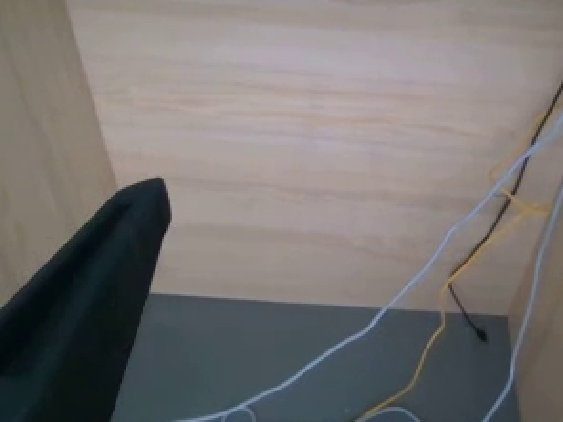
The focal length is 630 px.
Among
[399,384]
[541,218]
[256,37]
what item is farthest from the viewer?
[399,384]

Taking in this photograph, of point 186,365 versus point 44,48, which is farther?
point 186,365

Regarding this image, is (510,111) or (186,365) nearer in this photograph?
(510,111)

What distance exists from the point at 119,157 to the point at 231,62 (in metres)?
0.279

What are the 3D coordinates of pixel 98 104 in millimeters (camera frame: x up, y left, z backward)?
(160, 271, -1020)

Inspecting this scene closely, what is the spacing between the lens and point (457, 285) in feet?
3.916

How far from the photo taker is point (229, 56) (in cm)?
92.7

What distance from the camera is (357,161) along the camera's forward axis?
1024mm

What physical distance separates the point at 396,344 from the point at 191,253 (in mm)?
426

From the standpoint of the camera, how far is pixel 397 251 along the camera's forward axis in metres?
1.158

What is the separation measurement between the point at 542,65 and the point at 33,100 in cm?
66.9

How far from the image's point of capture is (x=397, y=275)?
1.206 meters

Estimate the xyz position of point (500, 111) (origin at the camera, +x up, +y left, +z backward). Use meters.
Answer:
(0.145, -0.325, -0.918)

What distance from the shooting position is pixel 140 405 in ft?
3.871

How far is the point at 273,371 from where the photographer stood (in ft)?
3.946

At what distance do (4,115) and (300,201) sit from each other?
0.479m

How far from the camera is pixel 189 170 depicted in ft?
3.582

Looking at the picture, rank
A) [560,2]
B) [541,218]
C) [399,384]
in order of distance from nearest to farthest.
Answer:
[560,2], [541,218], [399,384]

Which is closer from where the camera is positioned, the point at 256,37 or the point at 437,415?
the point at 256,37

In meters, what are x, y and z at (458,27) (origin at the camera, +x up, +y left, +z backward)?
(0.244, -0.239, -0.841)

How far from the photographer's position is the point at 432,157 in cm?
99.9

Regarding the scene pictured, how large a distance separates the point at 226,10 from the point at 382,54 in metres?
0.218

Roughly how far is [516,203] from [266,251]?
0.460 metres
